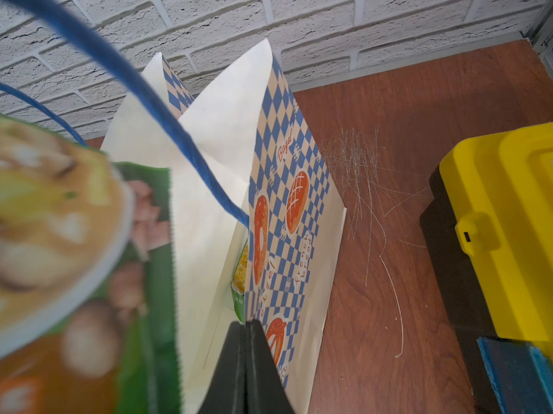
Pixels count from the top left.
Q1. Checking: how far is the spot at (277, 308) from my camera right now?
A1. around 16.8 centimetres

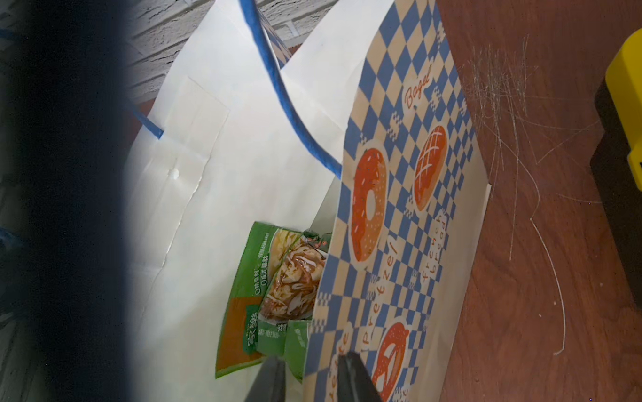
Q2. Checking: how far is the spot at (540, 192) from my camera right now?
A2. around 32.0 centimetres

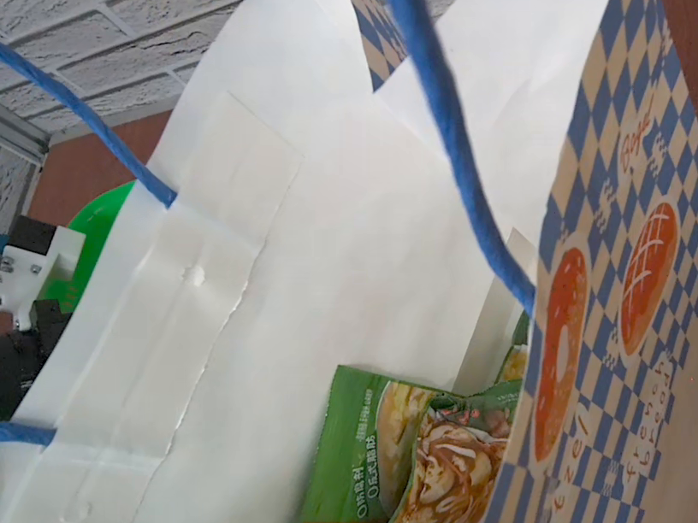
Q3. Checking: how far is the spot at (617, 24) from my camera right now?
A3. around 10.8 centimetres

